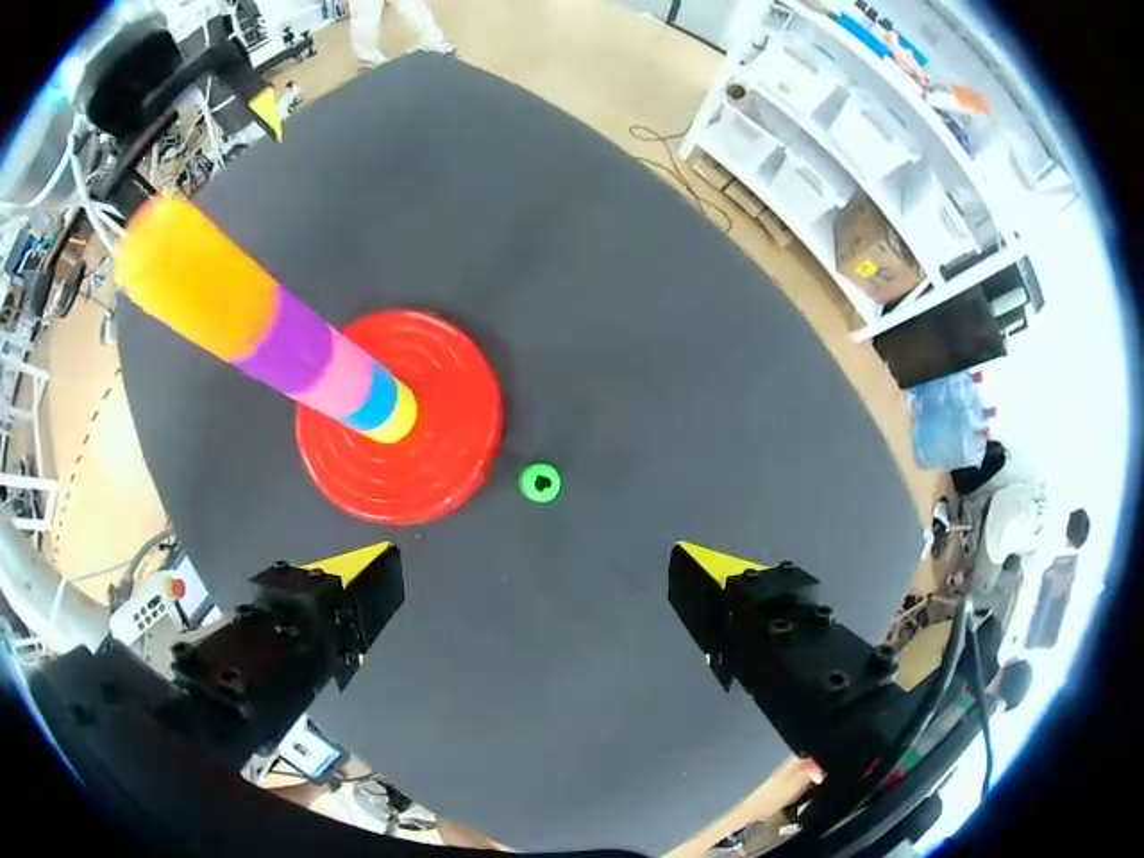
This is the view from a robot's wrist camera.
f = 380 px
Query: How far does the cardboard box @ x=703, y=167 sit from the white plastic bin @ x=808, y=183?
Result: 446 millimeters
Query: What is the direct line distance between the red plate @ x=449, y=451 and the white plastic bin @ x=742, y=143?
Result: 1495 millimeters
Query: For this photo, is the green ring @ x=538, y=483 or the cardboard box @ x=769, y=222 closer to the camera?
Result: the green ring
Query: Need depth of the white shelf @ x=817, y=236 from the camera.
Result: 1032 millimeters
